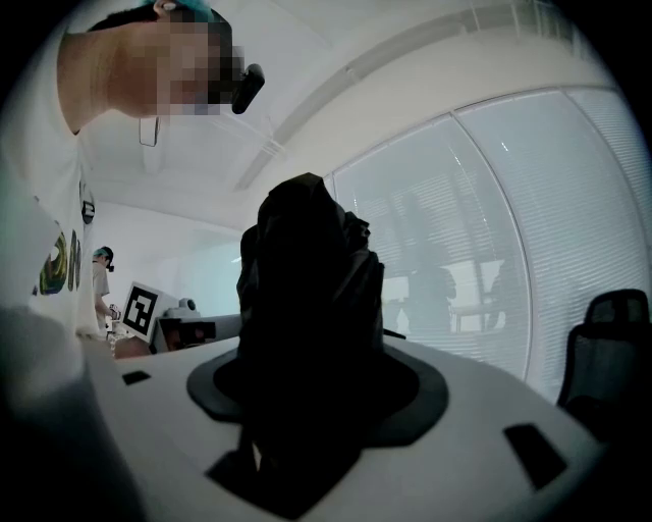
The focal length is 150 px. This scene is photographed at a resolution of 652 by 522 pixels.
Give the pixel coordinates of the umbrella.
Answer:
(307,307)

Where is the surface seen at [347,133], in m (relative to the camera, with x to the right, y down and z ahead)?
(0.219, -1.255, 1.274)

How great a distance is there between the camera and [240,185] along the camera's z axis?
8.670ft

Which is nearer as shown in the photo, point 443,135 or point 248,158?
point 443,135

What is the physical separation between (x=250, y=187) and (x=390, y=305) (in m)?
3.195

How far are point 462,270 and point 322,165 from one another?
1.510 metres

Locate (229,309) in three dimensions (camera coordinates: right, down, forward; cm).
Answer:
(-160.1, 83.8, 225.9)

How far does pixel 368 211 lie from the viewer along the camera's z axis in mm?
1088

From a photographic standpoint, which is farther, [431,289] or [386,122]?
[386,122]

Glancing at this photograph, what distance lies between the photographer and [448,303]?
68.8 cm

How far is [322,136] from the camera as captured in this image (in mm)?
1521

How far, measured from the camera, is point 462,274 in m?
0.659

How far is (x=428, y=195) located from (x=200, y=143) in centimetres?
292.6

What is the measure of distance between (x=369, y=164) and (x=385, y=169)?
6.61 inches

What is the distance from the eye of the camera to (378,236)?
101.7 cm

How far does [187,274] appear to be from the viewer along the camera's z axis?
1.981m

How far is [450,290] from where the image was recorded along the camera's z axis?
0.691 m

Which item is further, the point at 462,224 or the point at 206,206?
the point at 206,206
